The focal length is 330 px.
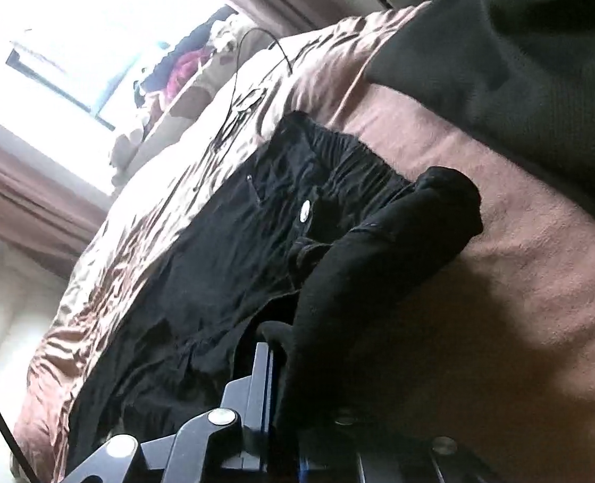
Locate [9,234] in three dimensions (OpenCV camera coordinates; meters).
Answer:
(-1.484, -0.083, 1.282)

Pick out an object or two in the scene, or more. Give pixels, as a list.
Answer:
- white button [303, 211]
- dark grey blanket [551, 44]
- bright window [83, 7]
- thin cable [237, 68]
- pants [206, 257]

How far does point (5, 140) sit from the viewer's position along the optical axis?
3.610ft

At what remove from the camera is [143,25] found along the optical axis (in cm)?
192.2

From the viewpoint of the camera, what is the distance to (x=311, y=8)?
53.65 inches

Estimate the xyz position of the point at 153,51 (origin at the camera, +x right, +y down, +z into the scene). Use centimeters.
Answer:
(-103.0, -143.6, 205.0)

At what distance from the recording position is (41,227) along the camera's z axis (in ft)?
4.409

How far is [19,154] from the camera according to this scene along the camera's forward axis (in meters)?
1.180

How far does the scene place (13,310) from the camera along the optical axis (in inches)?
50.28

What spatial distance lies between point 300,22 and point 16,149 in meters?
1.487

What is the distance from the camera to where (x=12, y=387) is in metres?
0.986

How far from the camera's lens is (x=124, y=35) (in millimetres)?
1912

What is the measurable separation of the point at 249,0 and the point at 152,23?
1.148 m
